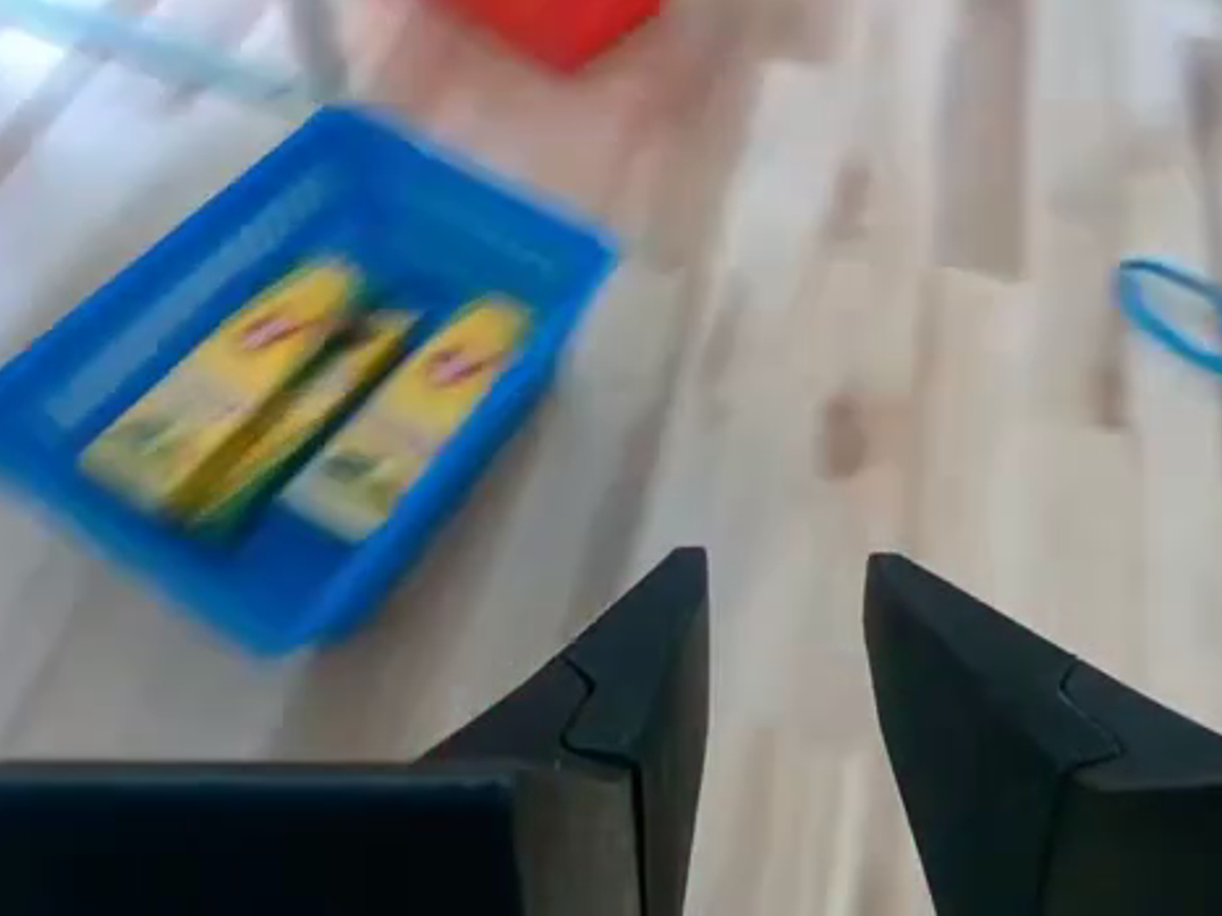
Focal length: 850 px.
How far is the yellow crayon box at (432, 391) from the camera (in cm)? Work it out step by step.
Actual size ≈ 9.7 cm
Opposite edges: (320, 523), (510, 301)
Size in the image = √((510 - 320)² + (523 - 301)²) = 292 px
Distance = focal length · actual size / size in the image = 850 · 9.7 / 292 = 28.2 cm
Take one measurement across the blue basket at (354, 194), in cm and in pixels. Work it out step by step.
Actual size ≈ 15.1 cm
Opposite edges: (125, 561), (443, 155)
Size in the image = √((443 - 125)² + (561 - 155)²) = 516 px
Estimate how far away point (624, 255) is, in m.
0.340
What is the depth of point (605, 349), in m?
0.318
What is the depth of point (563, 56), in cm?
37.3
